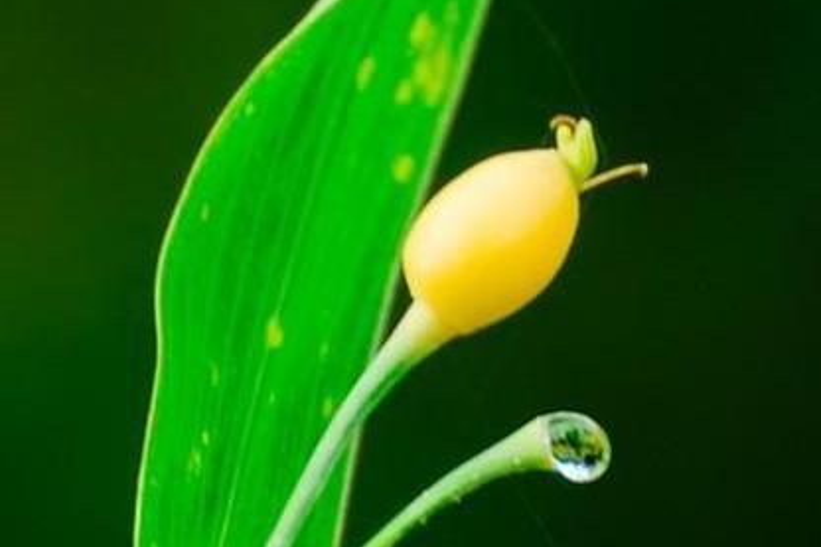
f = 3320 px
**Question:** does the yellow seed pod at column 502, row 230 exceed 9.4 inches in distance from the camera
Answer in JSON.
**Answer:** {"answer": false}

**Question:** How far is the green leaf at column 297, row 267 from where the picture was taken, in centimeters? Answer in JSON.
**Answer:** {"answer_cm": 16.1}

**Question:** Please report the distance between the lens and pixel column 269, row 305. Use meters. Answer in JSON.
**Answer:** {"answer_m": 0.159}

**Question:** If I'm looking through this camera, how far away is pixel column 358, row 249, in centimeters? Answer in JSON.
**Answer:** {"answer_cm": 16.3}

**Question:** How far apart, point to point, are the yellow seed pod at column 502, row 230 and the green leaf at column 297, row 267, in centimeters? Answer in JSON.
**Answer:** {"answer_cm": 1.6}

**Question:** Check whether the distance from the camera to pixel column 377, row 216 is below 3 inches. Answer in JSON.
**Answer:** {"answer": false}

